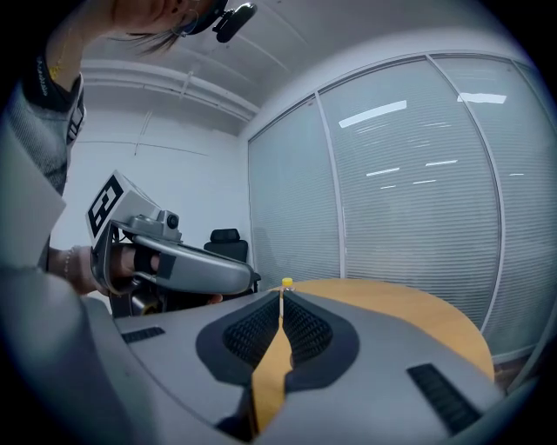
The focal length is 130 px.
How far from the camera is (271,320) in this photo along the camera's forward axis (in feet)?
0.289

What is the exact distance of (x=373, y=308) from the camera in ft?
1.468

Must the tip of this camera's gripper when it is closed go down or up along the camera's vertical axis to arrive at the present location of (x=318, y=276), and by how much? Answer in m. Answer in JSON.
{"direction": "down", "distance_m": 0.361}

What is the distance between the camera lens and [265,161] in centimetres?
142.6

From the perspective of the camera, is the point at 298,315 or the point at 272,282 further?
the point at 272,282

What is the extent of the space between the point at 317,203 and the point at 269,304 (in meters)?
1.002

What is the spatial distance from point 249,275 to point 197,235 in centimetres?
161.5

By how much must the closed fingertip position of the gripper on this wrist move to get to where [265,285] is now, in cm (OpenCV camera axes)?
(-16.6, 65.0, 137.6)

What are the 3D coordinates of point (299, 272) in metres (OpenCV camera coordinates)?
(0.175, 0.418, 1.150)

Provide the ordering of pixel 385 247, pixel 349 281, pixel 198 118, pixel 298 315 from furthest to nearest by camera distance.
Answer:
1. pixel 198 118
2. pixel 349 281
3. pixel 385 247
4. pixel 298 315

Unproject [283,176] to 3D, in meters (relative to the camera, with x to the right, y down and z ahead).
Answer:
(0.028, -0.488, 1.246)

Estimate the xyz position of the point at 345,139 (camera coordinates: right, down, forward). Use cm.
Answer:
(48.6, -64.8, 81.5)

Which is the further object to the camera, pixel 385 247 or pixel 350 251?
pixel 350 251

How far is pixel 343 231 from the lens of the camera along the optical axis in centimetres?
87.2

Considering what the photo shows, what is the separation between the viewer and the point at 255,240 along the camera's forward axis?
62.26 inches

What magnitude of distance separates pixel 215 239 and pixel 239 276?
5.168 ft

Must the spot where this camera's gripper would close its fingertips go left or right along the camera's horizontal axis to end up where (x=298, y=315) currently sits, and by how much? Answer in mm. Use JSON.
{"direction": "right", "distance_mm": 19}

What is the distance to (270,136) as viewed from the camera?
135.8 centimetres

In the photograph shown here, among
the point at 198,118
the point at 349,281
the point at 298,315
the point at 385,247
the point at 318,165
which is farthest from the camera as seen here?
the point at 198,118

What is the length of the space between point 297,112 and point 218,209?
1.437 metres

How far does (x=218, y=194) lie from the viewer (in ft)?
5.258

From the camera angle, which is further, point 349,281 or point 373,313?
point 349,281

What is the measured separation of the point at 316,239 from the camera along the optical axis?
3.387ft

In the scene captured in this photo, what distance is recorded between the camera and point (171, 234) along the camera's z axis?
132mm

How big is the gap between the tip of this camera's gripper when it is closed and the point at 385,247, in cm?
88.7

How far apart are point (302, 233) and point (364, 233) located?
0.496 metres

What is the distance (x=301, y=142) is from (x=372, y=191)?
75.6 centimetres
